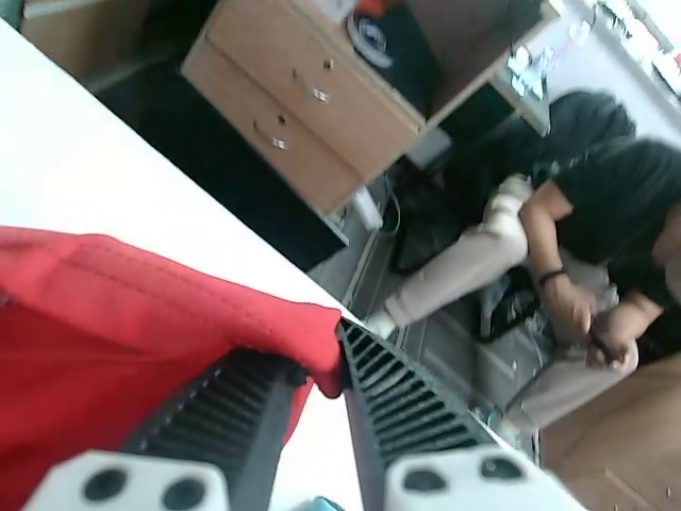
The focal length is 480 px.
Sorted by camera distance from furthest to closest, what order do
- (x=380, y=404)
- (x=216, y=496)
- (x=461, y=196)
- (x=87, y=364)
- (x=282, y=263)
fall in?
(x=461, y=196)
(x=282, y=263)
(x=87, y=364)
(x=380, y=404)
(x=216, y=496)

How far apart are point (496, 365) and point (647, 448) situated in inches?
21.83

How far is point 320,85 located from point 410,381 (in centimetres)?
117.2

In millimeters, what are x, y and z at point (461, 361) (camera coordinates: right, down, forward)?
(394, 380, 1729)

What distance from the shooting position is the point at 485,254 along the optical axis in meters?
1.29

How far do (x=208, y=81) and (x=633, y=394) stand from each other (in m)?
1.66

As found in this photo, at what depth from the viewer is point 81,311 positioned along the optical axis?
0.379 ft

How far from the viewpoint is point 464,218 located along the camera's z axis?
1989 millimetres

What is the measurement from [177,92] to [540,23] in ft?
2.72

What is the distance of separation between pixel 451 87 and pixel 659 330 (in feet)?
3.82

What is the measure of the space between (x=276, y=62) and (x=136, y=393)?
1.18 meters

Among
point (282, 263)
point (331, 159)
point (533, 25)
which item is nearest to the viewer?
point (282, 263)

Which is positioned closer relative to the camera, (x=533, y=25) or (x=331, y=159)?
(x=533, y=25)

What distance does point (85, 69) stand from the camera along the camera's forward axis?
130.5 cm

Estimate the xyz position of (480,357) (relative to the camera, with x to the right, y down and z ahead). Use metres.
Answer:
(0.486, 0.382, 1.815)

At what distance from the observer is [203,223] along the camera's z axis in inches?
15.71

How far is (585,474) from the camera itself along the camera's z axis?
4.945 feet

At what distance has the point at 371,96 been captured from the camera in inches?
45.62

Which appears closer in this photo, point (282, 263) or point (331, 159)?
point (282, 263)

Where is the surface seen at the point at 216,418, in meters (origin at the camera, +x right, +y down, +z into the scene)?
(-0.025, 0.031, 0.090)

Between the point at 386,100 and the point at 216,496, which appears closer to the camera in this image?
the point at 216,496

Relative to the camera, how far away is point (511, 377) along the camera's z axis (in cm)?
186.7

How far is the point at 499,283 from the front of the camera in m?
2.16
